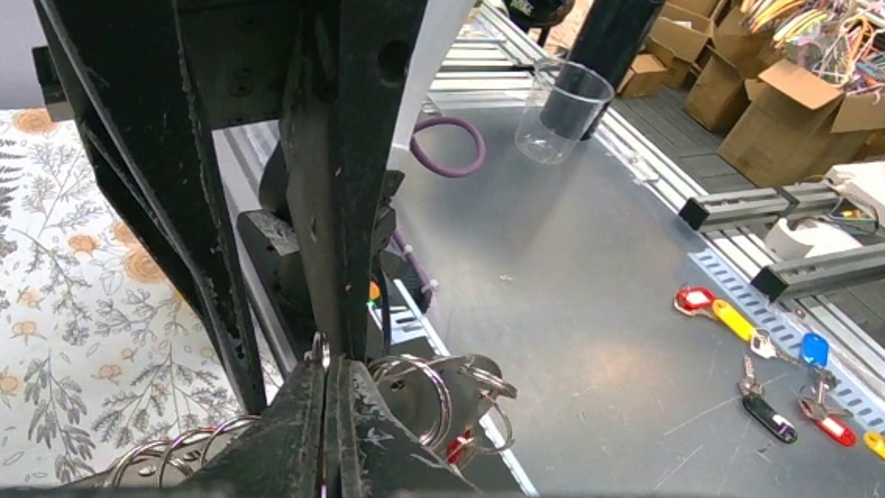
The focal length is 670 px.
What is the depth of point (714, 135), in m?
2.872
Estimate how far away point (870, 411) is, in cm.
58.5
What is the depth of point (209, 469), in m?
0.085
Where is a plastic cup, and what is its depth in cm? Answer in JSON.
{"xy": [572, 92], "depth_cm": 74.7}
